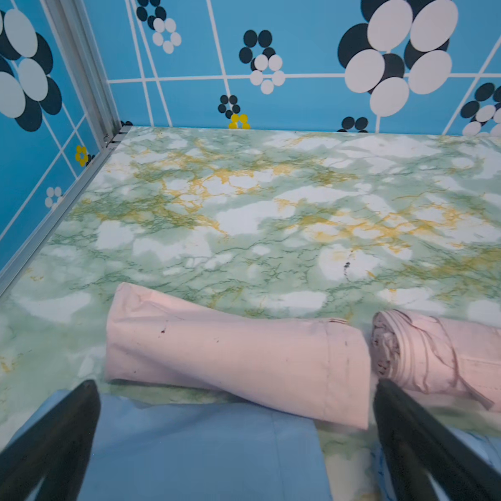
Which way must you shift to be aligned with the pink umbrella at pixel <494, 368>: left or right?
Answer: right
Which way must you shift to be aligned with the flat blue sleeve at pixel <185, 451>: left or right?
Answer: left
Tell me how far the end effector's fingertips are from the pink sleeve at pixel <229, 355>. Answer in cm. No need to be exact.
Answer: 9
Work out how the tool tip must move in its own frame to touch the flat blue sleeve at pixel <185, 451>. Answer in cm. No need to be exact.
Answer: left 3, down 9 and forward 3
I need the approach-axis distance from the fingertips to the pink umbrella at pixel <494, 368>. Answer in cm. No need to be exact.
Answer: 6
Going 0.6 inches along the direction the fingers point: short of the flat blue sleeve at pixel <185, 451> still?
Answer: Yes
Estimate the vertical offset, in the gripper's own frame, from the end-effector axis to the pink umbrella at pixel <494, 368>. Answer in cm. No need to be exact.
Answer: down 6
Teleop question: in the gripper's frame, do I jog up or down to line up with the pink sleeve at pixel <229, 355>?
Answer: down
